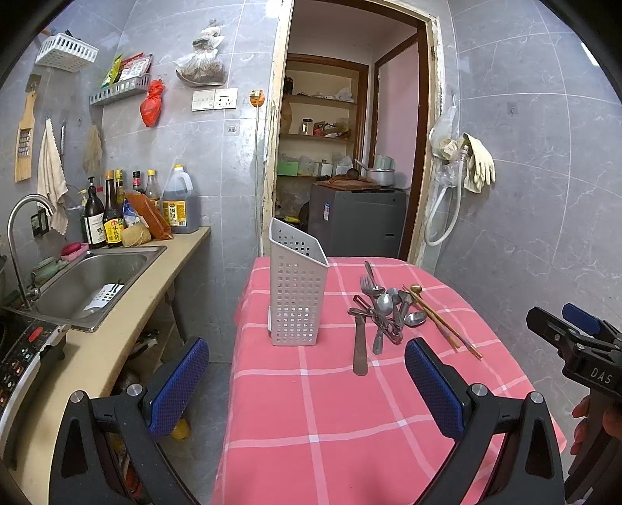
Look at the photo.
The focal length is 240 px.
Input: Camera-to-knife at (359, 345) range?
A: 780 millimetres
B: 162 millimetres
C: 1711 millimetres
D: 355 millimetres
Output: D
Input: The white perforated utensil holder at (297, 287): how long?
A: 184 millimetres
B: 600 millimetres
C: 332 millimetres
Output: A
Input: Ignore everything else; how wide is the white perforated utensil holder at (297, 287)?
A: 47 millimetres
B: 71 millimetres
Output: B
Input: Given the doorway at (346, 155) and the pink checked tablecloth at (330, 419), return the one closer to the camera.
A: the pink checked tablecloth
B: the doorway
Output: A
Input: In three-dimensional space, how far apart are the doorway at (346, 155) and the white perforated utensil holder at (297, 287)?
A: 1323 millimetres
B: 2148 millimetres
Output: B
